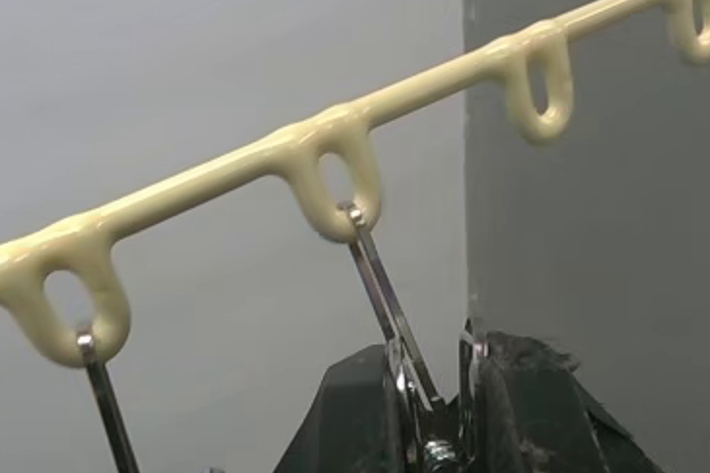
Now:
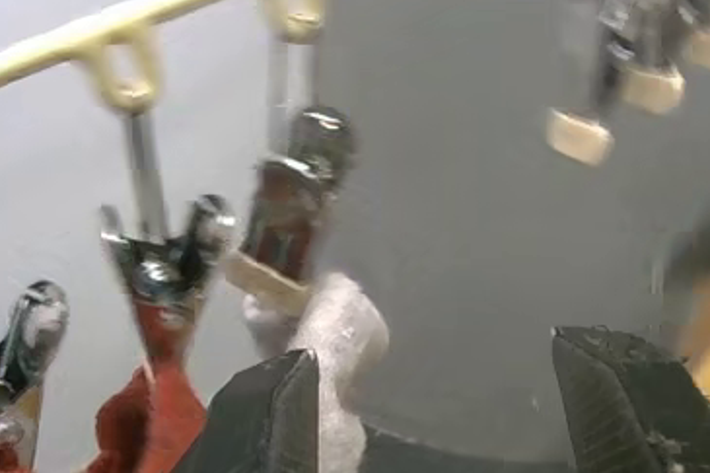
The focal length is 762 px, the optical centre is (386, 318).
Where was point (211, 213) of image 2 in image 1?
moved
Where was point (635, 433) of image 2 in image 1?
on the gripper
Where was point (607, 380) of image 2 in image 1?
on the gripper
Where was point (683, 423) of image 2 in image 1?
on the gripper
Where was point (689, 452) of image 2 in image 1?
on the gripper
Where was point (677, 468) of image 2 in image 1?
on the gripper
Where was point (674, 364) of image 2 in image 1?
on the gripper
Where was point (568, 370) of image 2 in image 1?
on the gripper
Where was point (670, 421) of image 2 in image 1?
on the gripper
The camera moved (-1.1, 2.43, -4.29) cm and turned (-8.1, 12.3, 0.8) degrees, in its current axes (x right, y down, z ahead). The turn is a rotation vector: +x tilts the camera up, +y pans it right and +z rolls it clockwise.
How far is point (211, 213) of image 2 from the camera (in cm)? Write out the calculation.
In image 1: it moved, so can't triangulate
Estimated depth ≈ 14.6 cm
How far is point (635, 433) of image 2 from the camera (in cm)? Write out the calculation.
In image 1: it moves with the camera, so can't triangulate
Estimated depth ≈ 7.4 cm
